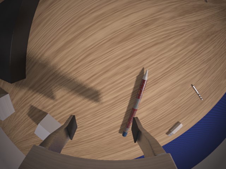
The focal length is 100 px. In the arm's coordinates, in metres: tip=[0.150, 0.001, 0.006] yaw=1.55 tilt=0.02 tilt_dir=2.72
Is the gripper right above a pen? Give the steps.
Pen: pixel (136, 103)
Where the gripper would land: (105, 107)
Offset right in the image ~ 0.051 m
Offset up in the image ~ 0.011 m
Image right, in the arm's axes = (cos(yaw), sin(yaw)) = (cos(1.55), sin(1.55)) = (0.021, 1.000)
Image up, in the arm's axes = (-sin(yaw), cos(yaw)) = (-1.000, 0.021)
Move = offset right * image right + offset up * image up = 0.051 * (0.021, 1.000) + 0.011 * (-1.000, 0.021) = (-0.010, 0.051) m
Target = tip + move = (0.150, 0.001) + (-0.010, 0.051) = (0.140, 0.052) m
Length of the move = sqrt((-0.010)**2 + 0.051**2) = 0.052 m
Lined up (within 0.02 m)? 0.052 >= 0.02, so no
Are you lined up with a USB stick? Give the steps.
USB stick: pixel (175, 129)
Where the gripper would land: (105, 107)
Offset right in the image ~ 0.161 m
Offset up in the image ~ -0.065 m
Image right, in the arm's axes = (cos(yaw), sin(yaw)) = (cos(1.55), sin(1.55)) = (0.021, 1.000)
Image up, in the arm's axes = (-sin(yaw), cos(yaw)) = (-1.000, 0.021)
Move = offset right * image right + offset up * image up = 0.161 * (0.021, 1.000) + (-0.065) * (-1.000, 0.021) = (0.068, 0.160) m
Target = tip + move = (0.150, 0.001) + (0.068, 0.160) = (0.218, 0.161) m
Length of the move = sqrt(0.068**2 + 0.160**2) = 0.174 m
Lined up (within 0.02 m)? 0.174 >= 0.02, so no
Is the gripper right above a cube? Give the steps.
Cube: pixel (7, 105)
Where the gripper would land: (105, 107)
Offset right in the image ~ -0.272 m
Offset up in the image ~ -0.016 m (as if seen from straight overhead; perspective puts the point's pixel above the landing spot)
Image right, in the arm's axes = (cos(yaw), sin(yaw)) = (cos(1.55), sin(1.55)) = (0.021, 1.000)
Image up, in the arm's axes = (-sin(yaw), cos(yaw)) = (-1.000, 0.021)
Move = offset right * image right + offset up * image up = -0.272 * (0.021, 1.000) + (-0.016) * (-1.000, 0.021) = (0.010, -0.272) m
Target = tip + move = (0.150, 0.001) + (0.010, -0.272) = (0.160, -0.271) m
Length of the move = sqrt(0.010**2 + (-0.272)**2) = 0.272 m
Lined up (within 0.02 m)? 0.272 >= 0.02, so no
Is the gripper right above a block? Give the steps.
Block: pixel (47, 127)
Where the gripper would land: (105, 107)
Offset right in the image ~ -0.112 m
Offset up in the image ~ -0.035 m
Image right, in the arm's axes = (cos(yaw), sin(yaw)) = (cos(1.55), sin(1.55)) = (0.021, 1.000)
Image up, in the arm's axes = (-sin(yaw), cos(yaw)) = (-1.000, 0.021)
Move = offset right * image right + offset up * image up = -0.112 * (0.021, 1.000) + (-0.035) * (-1.000, 0.021) = (0.033, -0.113) m
Target = tip + move = (0.150, 0.001) + (0.033, -0.113) = (0.183, -0.112) m
Length of the move = sqrt(0.033**2 + (-0.113)**2) = 0.118 m
Lined up (within 0.02 m)? 0.118 >= 0.02, so no
